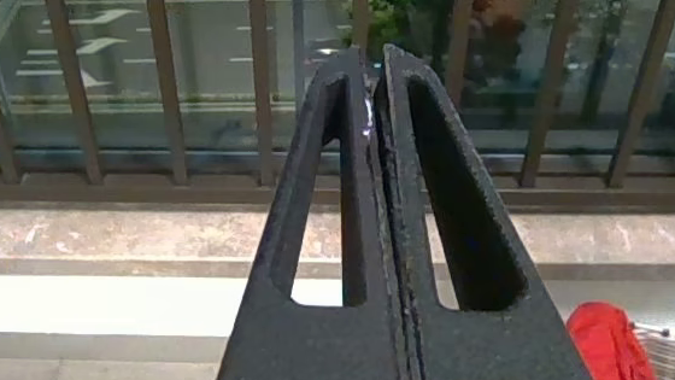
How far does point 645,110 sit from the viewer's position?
3.701 feet

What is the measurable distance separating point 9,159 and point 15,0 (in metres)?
0.287

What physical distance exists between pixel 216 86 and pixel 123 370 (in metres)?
0.559

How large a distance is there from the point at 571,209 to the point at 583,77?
0.684 ft

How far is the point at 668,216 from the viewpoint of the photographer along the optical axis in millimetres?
1213

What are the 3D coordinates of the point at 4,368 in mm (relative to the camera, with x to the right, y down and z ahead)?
(-580, 308, 1385)

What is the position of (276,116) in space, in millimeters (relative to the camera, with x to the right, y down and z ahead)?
(-89, -110, 1151)

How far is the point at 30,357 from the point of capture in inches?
55.03

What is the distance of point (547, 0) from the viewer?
1.023 m

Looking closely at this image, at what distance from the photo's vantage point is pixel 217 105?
1154 millimetres

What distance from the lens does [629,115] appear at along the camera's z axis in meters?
1.136

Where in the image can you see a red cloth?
(614,369)

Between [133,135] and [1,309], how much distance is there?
0.389m

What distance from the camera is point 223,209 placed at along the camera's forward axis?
4.068 ft

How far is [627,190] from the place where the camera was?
1.190m
